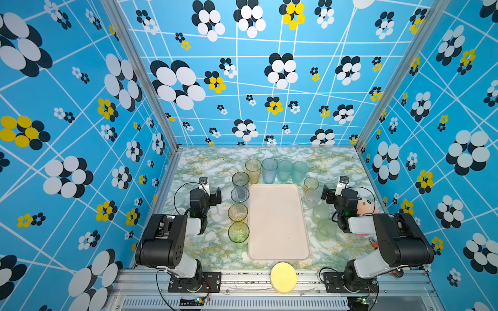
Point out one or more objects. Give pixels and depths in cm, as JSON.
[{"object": "pale green glass", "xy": [326, 229], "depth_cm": 88.8}, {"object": "green glass left column", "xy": [239, 232], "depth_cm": 84.4}]
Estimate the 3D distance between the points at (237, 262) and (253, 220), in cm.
19.2
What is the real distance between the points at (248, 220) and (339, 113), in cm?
77.7
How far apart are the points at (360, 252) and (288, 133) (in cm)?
73.3
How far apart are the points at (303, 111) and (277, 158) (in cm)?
30.7
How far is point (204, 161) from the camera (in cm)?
115.1
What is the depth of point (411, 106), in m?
0.843
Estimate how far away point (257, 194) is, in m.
1.007
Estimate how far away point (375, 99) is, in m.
1.007
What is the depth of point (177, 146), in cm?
125.8
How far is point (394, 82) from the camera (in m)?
0.907
